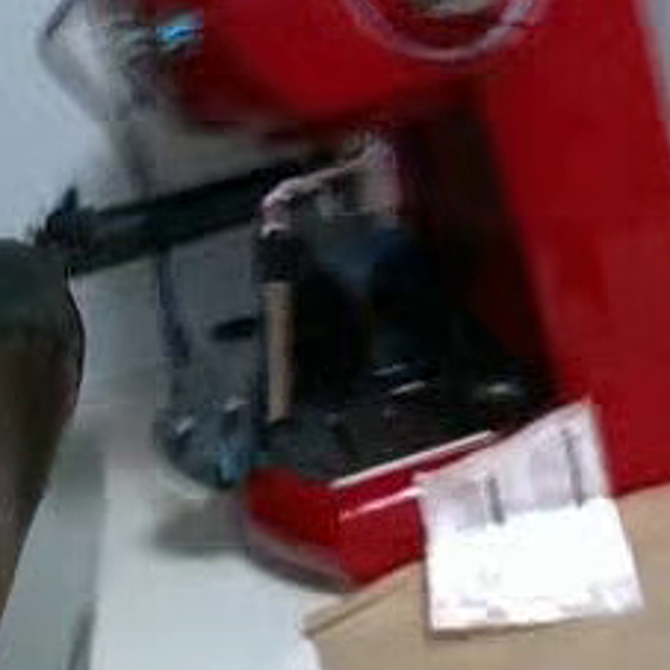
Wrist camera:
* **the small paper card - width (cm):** 7
